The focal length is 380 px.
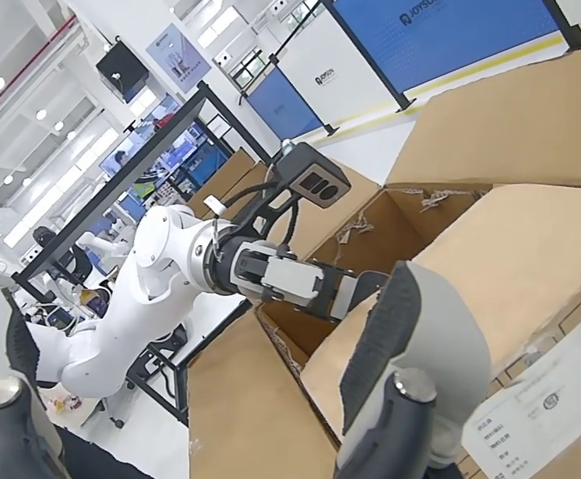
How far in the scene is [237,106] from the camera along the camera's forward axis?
451.5cm

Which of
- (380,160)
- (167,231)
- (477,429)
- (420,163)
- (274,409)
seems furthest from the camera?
(380,160)

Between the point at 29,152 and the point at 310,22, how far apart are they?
4.354 metres

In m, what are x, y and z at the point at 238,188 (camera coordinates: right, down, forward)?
(-0.151, -0.137, 1.112)

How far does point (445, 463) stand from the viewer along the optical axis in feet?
0.270

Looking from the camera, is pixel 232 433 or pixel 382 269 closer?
pixel 232 433

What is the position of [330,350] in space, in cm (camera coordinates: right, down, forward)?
(3.2, 9.4, 31.7)

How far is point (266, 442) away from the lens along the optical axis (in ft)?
0.955

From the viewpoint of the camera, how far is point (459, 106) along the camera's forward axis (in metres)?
0.456

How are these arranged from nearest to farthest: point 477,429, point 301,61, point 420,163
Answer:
point 477,429
point 420,163
point 301,61

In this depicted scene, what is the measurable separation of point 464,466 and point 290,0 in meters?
6.462

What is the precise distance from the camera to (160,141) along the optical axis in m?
1.042

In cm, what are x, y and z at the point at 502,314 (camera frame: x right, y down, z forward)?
(13.1, 4.8, 25.7)

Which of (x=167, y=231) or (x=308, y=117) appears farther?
(x=308, y=117)

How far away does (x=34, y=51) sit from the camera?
4.637 meters

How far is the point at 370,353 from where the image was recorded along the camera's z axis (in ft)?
0.313

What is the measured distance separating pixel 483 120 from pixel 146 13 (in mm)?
4204

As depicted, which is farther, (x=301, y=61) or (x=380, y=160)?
(x=301, y=61)

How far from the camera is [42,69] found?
460.7 cm

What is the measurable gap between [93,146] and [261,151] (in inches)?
200.16

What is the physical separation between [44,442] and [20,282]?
1063mm

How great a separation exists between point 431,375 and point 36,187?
6.391 m

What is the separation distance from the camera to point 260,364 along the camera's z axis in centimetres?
38.1
